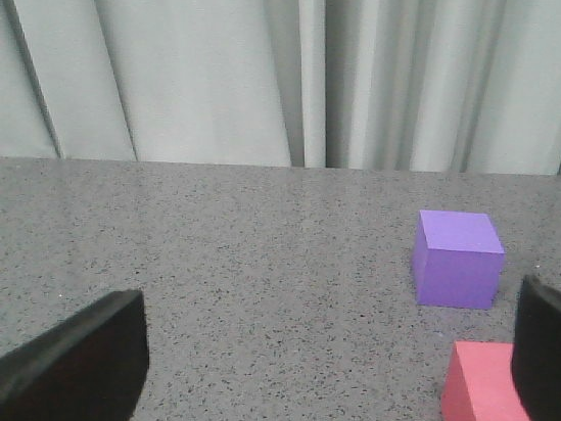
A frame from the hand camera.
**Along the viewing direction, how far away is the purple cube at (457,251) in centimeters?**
39.7 cm

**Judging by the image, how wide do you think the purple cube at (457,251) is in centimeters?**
7.8 cm

